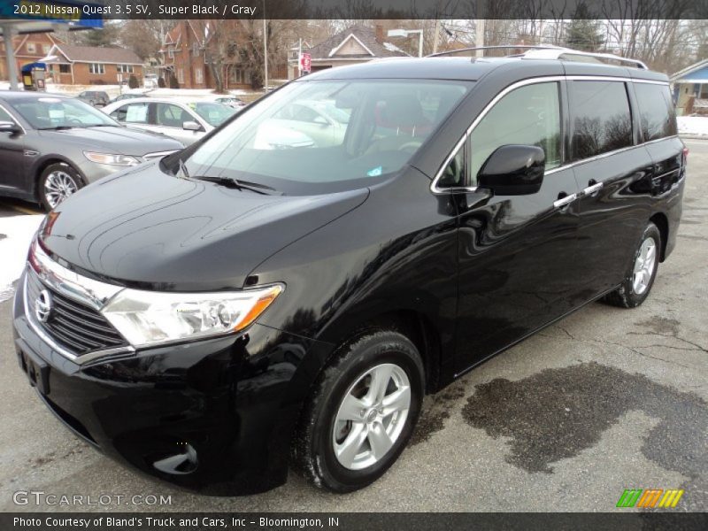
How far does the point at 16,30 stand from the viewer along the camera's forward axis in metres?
24.6

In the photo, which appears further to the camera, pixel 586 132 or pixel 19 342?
pixel 586 132

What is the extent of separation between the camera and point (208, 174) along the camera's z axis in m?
2.96

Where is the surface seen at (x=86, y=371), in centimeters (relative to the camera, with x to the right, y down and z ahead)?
(-96, 38, 206)

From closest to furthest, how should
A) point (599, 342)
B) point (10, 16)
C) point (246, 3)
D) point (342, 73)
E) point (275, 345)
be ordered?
1. point (275, 345)
2. point (342, 73)
3. point (599, 342)
4. point (10, 16)
5. point (246, 3)

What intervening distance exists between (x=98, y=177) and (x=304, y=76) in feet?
13.8

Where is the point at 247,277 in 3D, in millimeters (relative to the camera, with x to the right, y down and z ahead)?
(-373, 42, 2012)

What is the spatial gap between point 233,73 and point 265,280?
6820 cm

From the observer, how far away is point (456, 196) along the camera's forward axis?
269 centimetres

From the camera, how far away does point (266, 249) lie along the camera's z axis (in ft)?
6.90

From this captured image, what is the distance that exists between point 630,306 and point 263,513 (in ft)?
11.8

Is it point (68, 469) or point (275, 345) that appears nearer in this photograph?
point (275, 345)

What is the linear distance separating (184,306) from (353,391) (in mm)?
824

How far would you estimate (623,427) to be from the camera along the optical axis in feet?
10.2

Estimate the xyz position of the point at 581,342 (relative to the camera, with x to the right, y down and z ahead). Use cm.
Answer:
(164, 56, 416)

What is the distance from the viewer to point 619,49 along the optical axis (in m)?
41.1

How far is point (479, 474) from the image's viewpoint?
2693 millimetres

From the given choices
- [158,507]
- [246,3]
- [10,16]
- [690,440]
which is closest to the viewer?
[158,507]

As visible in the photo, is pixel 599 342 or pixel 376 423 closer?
pixel 376 423

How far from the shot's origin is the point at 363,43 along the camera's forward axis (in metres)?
50.6

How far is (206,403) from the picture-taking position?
1.97 meters

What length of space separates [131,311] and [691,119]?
39.1 meters

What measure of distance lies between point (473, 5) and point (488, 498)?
100 ft
